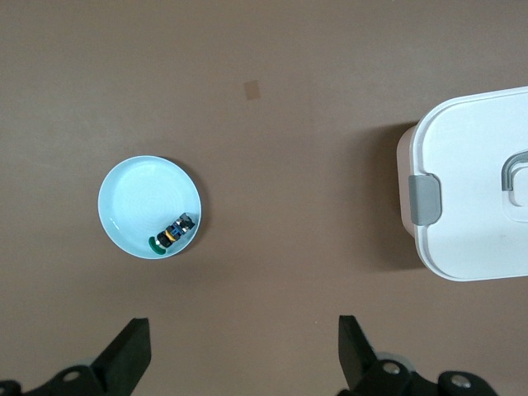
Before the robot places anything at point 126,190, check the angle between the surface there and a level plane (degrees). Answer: 0 degrees
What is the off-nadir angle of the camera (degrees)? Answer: 9 degrees
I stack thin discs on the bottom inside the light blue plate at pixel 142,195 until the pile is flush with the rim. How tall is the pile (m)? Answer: 0.015 m
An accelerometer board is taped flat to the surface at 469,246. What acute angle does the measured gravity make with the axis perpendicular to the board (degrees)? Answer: 1 degree
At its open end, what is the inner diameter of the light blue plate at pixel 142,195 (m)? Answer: 0.175 m
